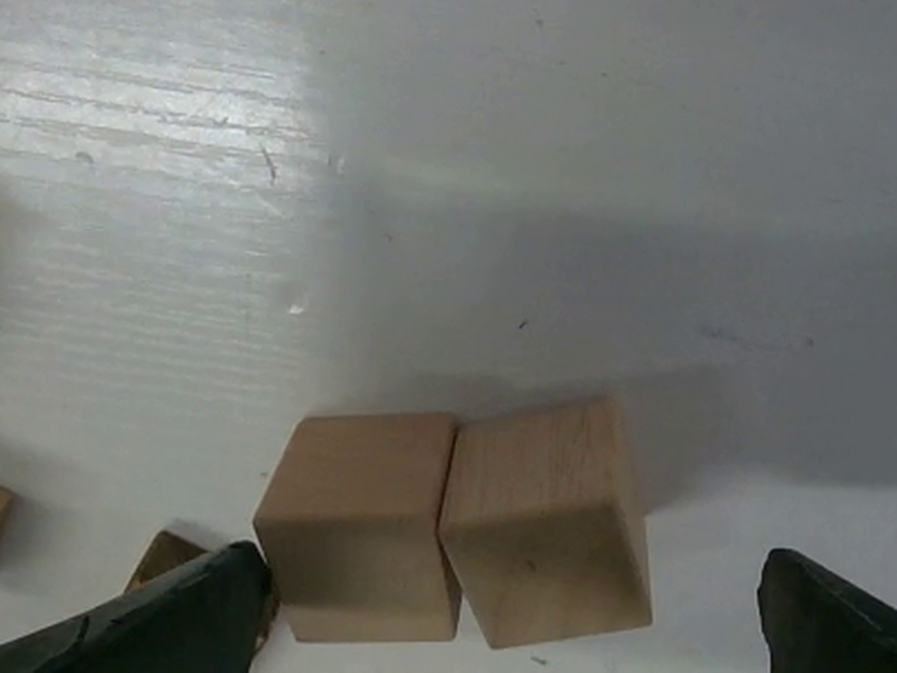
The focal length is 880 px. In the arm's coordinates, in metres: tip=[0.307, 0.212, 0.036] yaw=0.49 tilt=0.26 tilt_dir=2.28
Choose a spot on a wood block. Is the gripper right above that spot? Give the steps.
Wood block: at (545, 520)
Going straight down, the gripper lands at: (508, 568)
Gap right in the image ≈ 0.007 m
Gap up in the image ≈ 0.015 m
Image right, in the arm's axes = (cos(yaw), sin(yaw)) = (cos(0.49), sin(0.49)) = (0.882, 0.471)
Image up, in the arm's axes = (-sin(yaw), cos(yaw)) = (-0.471, 0.882)
Move = gap right * image right + gap up * image up = 0.007 * (0.882, 0.471) + 0.015 * (-0.471, 0.882) = (-0.001, 0.017) m
Goal = tip + move = (0.307, 0.212) + (-0.001, 0.017) = (0.306, 0.229) m
Length of the move = sqrt((-0.001)^2 + 0.017^2) = 0.017 m
Lined up (within 0.02 m)? 0.017 < 0.02, so yes
